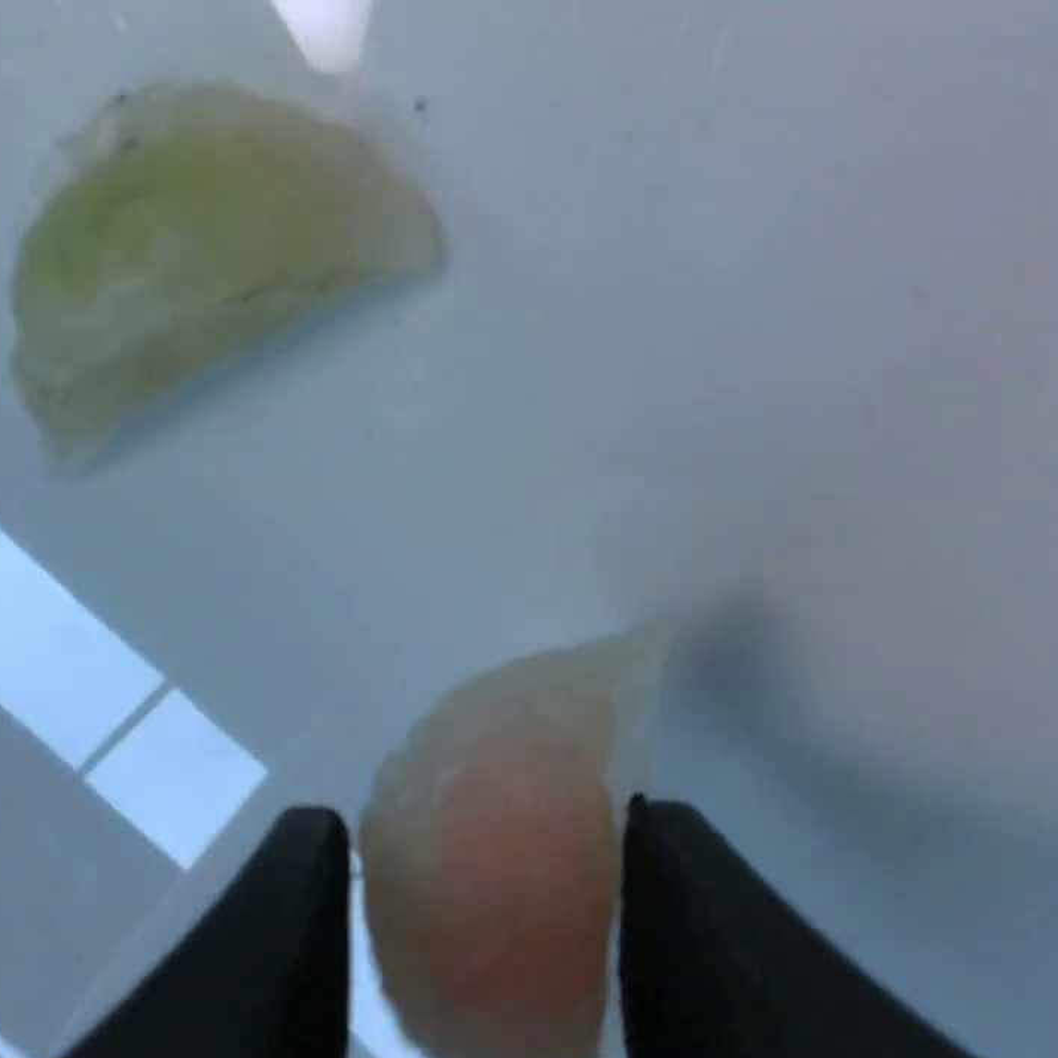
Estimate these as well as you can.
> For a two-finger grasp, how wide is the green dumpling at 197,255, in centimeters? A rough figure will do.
3
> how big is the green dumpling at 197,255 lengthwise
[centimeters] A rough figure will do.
5
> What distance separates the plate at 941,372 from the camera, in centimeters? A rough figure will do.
13
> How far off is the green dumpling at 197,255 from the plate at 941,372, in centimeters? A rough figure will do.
8
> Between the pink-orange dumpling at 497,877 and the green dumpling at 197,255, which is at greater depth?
green dumpling
